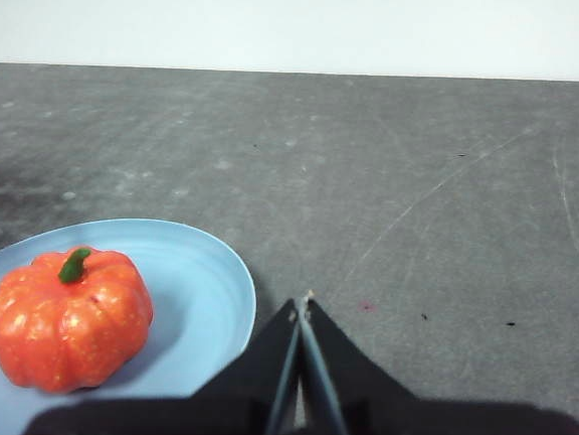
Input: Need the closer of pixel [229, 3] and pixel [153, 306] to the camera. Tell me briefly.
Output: Pixel [153, 306] is closer.
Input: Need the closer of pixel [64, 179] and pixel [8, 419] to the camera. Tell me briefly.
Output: Pixel [8, 419] is closer.
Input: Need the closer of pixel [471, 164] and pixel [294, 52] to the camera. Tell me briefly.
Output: Pixel [471, 164] is closer.
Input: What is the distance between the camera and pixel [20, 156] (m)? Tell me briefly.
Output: I'd say 0.495 m.
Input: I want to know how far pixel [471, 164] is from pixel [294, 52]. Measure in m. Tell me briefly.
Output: roughly 0.391 m
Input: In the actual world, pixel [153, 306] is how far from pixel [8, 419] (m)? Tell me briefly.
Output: They're about 0.096 m apart.
